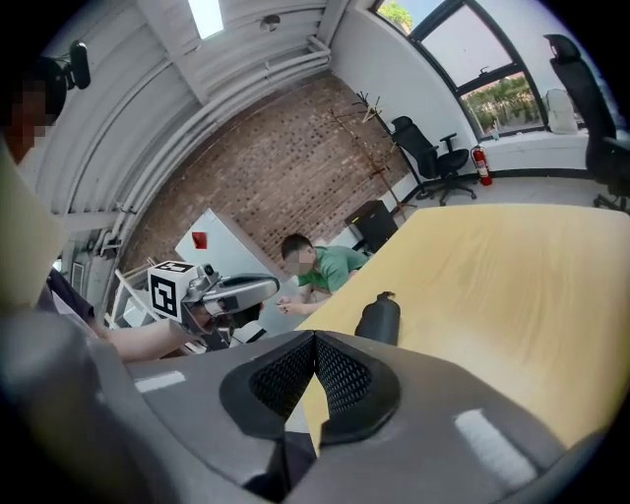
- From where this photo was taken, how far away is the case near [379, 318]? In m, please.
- I'd say 0.21 m.
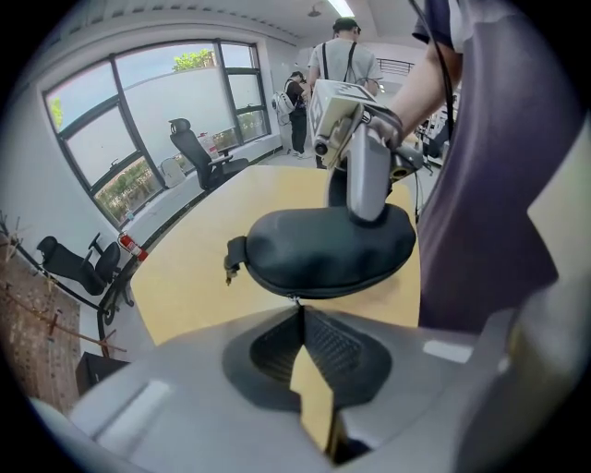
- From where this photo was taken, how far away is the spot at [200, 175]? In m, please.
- I'd say 1.18 m.
